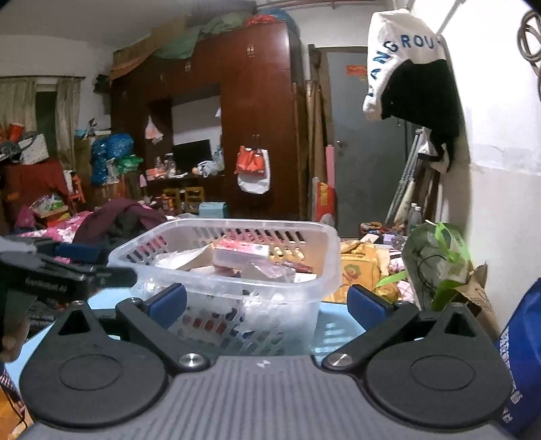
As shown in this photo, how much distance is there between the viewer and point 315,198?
2.519 metres

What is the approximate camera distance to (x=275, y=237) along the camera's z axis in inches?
15.64

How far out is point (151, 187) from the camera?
2966 millimetres

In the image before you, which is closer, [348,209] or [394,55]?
[394,55]

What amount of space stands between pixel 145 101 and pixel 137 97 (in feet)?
0.582

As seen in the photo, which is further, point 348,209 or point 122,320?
point 348,209

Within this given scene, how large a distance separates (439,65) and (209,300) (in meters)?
1.345

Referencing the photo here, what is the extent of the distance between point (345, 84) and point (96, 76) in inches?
146.19

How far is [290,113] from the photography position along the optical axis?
2.196 meters

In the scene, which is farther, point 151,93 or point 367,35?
point 151,93

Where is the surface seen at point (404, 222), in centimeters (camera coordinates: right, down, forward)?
(92.2, -2.8, 152.3)

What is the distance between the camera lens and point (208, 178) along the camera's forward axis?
2.714 metres

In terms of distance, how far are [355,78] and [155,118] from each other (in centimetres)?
251.6

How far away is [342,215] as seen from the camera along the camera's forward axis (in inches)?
102.51

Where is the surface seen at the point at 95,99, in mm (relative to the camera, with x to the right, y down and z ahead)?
(-2712, -2009, 2919)

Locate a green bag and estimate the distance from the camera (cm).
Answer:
(436, 257), 79.5 cm

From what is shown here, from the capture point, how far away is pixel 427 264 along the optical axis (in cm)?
82.6

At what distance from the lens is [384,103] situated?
0.916m
